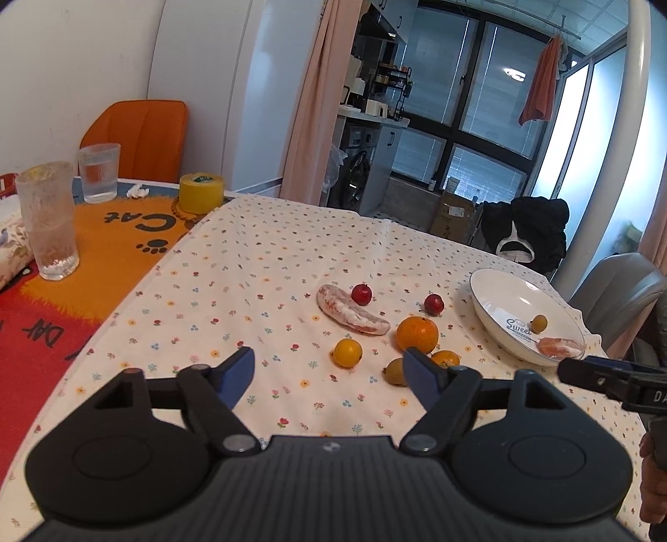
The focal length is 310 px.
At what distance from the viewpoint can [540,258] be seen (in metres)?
1.122

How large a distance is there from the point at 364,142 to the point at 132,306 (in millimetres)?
1894

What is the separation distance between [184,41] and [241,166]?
0.565 metres

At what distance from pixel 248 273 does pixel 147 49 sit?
1.210 meters

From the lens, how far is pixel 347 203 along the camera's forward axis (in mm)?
2034

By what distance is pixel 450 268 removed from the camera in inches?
20.07

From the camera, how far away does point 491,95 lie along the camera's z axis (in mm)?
2177

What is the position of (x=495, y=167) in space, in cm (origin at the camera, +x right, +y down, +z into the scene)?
(153.2, -103.6, 246.3)

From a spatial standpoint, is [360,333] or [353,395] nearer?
[353,395]

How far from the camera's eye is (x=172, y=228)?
0.422m

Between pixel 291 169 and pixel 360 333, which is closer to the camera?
pixel 360 333

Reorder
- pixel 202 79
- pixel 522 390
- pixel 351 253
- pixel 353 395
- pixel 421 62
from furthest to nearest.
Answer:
pixel 421 62, pixel 202 79, pixel 351 253, pixel 353 395, pixel 522 390

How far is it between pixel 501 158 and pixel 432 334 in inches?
109.63

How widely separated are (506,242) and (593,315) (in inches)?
20.68

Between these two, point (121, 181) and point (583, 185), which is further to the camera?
point (583, 185)

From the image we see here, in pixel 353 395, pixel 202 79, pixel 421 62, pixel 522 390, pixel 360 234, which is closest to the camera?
pixel 522 390

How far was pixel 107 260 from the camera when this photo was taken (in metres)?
0.319

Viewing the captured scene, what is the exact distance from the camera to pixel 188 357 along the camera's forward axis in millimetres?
239

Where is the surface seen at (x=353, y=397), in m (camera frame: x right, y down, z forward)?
(0.019, 0.099, 0.247)

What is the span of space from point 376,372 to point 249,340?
11.9cm

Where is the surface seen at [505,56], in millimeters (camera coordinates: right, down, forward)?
(1586, -2018, 1930)

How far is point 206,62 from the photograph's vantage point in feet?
2.627

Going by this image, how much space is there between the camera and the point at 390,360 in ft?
0.964
